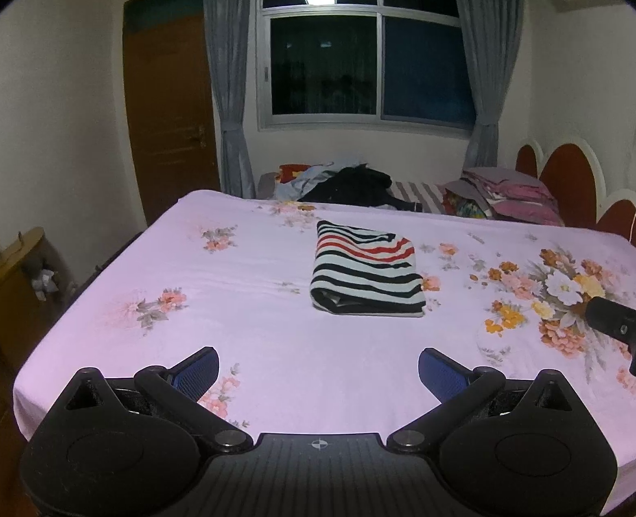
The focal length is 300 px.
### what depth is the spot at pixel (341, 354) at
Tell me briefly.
Its depth is about 0.452 m.

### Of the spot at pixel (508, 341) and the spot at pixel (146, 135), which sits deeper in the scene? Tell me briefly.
It's the spot at pixel (146, 135).

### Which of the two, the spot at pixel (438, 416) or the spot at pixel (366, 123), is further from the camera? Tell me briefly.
The spot at pixel (366, 123) is further.

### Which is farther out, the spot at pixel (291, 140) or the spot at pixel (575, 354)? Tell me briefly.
The spot at pixel (291, 140), I'd say.

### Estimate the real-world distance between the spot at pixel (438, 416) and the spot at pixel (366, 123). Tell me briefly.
Straight line: 2.247 m.

